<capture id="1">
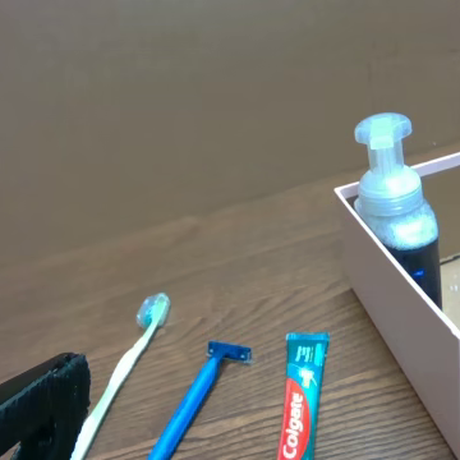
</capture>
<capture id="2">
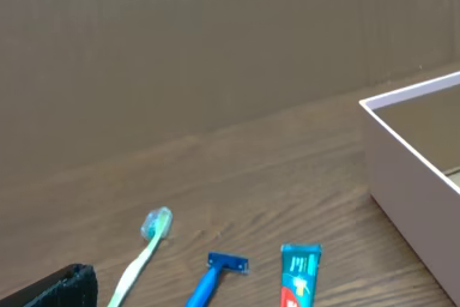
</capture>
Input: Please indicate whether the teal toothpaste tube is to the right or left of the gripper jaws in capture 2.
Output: Right
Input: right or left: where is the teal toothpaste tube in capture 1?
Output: Right
